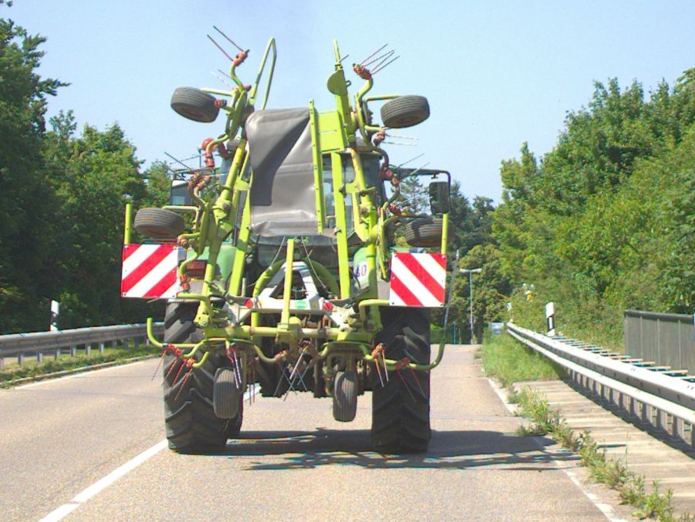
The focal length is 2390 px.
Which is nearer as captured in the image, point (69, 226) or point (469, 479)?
point (469, 479)

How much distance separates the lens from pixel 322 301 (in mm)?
18826

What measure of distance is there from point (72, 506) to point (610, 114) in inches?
1807

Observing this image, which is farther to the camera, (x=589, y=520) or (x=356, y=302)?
(x=356, y=302)

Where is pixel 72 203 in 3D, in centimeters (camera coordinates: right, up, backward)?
(-882, 181, -7672)

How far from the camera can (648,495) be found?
16155mm

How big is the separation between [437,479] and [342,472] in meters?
1.00

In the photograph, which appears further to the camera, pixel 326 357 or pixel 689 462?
pixel 326 357

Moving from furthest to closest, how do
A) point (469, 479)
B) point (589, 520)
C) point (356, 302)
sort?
point (356, 302) > point (469, 479) > point (589, 520)

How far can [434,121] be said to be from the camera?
19.2m

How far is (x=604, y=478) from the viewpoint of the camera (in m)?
18.3

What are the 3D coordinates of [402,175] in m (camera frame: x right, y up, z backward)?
(0.44, 0.68, -19.04)

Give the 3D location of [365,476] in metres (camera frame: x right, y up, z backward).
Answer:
(0.14, -1.67, -18.64)

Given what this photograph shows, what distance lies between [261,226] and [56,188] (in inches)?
2076

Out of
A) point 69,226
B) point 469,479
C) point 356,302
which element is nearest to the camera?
point 469,479

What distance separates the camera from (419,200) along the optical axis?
1880 centimetres

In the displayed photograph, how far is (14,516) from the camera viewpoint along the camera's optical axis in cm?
1548

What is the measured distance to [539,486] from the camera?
58.4 ft

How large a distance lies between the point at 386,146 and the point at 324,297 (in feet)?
4.24

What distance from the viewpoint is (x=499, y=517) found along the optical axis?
1541 cm

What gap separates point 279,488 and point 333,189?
228 cm

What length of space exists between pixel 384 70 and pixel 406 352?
2.22 metres

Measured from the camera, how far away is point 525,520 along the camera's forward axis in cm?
1529
